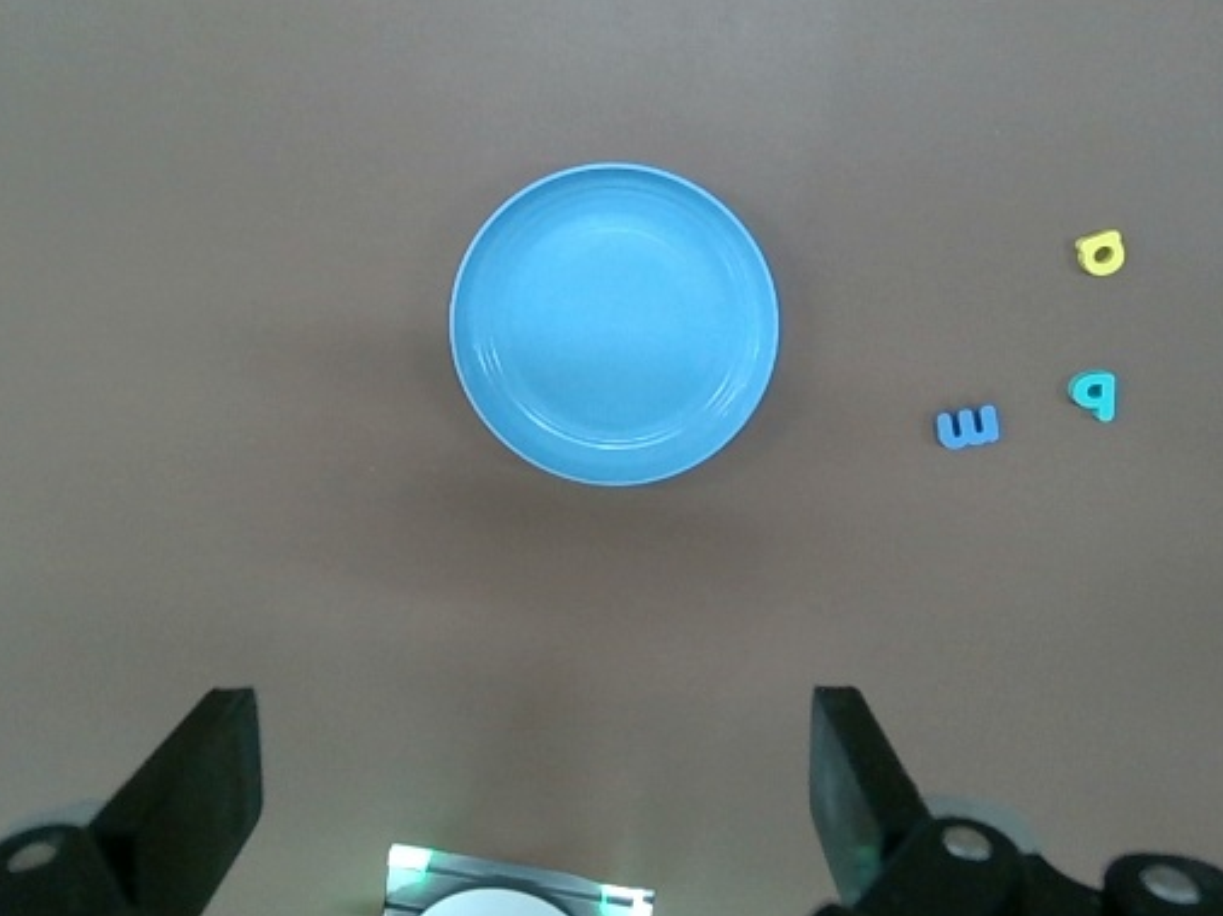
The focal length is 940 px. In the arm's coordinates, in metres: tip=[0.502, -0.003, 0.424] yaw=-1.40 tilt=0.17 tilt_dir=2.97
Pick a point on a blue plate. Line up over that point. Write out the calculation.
Blue plate: pixel (615, 305)
Spot straight below the gripper: (619, 283)
Offset right in the image ~ -0.003 m
Offset up in the image ~ -0.013 m
Image right, in the arm's axes = (cos(yaw), sin(yaw)) = (cos(-1.40), sin(-1.40)) = (0.170, -0.985)
Image up, in the arm's axes = (-sin(yaw), cos(yaw)) = (0.985, 0.170)
Move = offset right * image right + offset up * image up = -0.003 * (0.170, -0.985) + (-0.013) * (0.985, 0.170) = (-0.013, 0.001) m
Goal = tip + move = (0.502, -0.003) + (-0.013, 0.001) = (0.489, -0.002) m
Distance to move = sqrt((-0.013)**2 + 0.001**2) = 0.013 m
Already lined up (within 0.02 m)? 0.013 < 0.02, so yes
